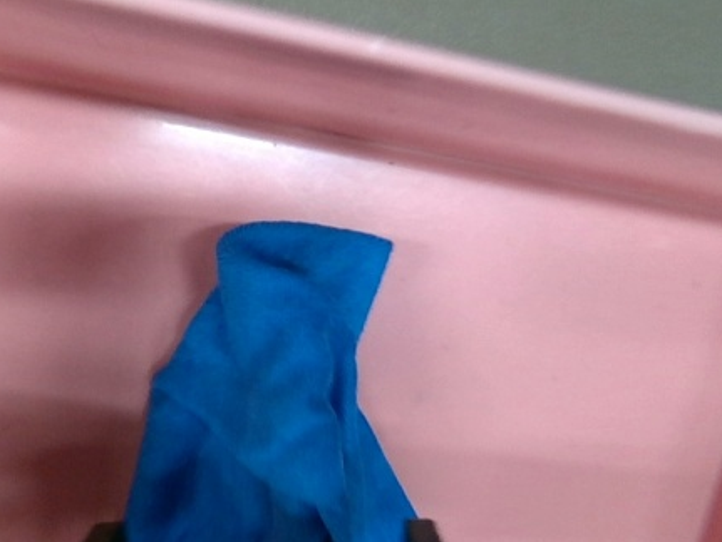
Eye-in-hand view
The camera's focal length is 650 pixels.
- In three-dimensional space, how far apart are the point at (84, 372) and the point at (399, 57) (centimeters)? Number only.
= 15
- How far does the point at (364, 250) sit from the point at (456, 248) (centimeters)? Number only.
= 4
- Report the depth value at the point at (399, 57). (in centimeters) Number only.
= 11
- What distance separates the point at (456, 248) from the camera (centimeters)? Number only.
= 22
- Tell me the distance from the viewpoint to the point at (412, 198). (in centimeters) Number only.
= 22
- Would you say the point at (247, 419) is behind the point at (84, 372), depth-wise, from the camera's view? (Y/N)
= N
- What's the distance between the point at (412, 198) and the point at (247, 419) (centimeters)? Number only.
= 9
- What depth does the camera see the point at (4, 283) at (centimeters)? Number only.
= 20
